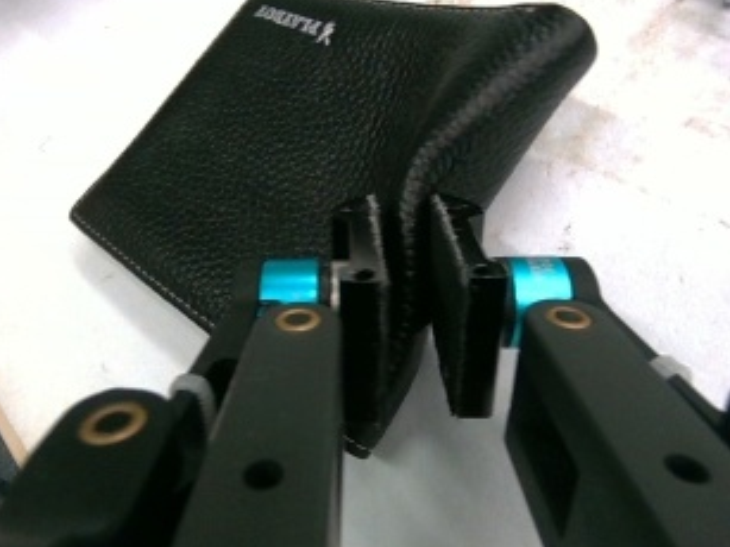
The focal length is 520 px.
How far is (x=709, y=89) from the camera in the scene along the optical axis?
0.119m

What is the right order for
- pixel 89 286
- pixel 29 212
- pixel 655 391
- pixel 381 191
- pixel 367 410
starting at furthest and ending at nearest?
pixel 29 212 → pixel 89 286 → pixel 381 191 → pixel 367 410 → pixel 655 391

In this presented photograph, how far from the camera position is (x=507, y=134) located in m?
0.105

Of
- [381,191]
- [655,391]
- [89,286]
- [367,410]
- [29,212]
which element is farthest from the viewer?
[29,212]

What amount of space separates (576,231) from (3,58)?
0.818ft

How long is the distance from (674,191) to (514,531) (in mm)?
78

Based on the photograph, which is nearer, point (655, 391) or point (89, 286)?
point (655, 391)

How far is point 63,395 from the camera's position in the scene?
138 mm

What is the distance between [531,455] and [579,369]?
0.018 m

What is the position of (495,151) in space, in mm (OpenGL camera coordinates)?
(27, 25, -105)

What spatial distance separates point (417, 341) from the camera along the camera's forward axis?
0.336 feet

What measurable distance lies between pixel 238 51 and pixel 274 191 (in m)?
0.056

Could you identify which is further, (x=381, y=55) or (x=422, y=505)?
(x=381, y=55)

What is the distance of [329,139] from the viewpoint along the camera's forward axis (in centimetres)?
12.2

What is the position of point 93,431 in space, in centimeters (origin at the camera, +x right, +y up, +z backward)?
(-3.0, -1.7, -5.6)

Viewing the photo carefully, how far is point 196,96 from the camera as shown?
149 mm

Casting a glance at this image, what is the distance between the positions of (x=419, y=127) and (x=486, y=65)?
0.70 inches

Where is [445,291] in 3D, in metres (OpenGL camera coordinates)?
(0.014, -0.003, -0.092)

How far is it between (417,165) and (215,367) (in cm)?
5.5

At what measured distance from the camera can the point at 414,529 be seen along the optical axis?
0.330ft

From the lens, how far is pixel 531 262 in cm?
8.5

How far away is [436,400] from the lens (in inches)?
4.14

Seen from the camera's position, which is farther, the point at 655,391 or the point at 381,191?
the point at 381,191
